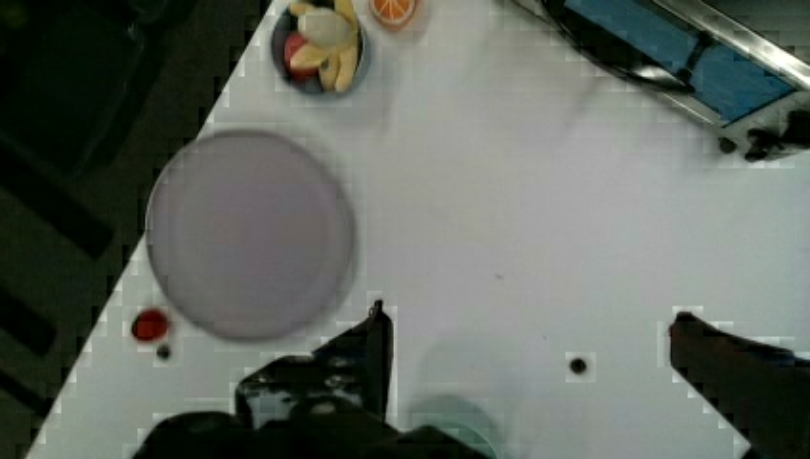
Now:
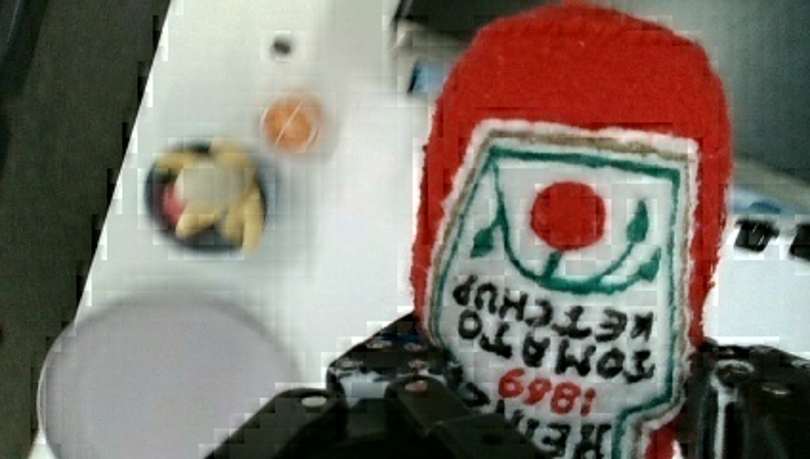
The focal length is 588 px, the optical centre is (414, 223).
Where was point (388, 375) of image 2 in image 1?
on the gripper
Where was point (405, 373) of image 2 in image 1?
on the gripper
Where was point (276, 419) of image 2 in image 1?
on the gripper
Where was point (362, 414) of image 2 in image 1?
on the gripper
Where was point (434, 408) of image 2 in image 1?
on the gripper
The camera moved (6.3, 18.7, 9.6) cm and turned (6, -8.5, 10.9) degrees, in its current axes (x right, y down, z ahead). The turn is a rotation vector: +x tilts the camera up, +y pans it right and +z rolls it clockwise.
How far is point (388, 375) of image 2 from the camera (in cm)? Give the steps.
In image 1: it moves with the camera, so can't triangulate
Depth: about 11.5 cm
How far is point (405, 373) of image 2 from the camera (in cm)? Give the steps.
In image 1: it moves with the camera, so can't triangulate
Depth: about 11.6 cm
